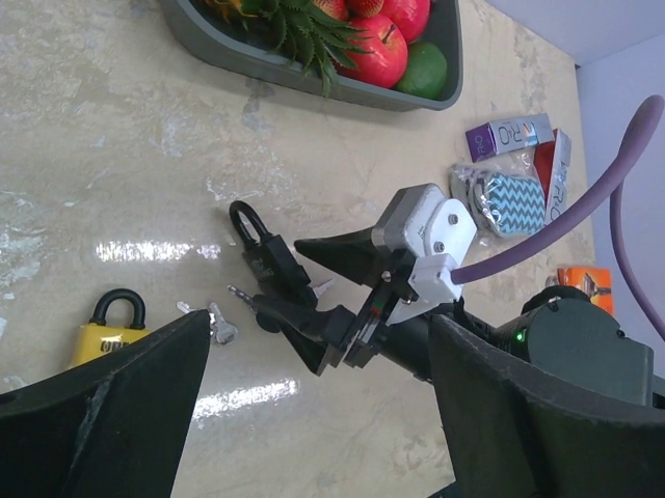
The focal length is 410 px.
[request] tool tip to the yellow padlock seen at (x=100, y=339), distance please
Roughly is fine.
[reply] 19 cm
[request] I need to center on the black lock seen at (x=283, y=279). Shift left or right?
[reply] left
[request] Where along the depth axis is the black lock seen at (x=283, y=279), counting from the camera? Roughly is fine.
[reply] 33 cm
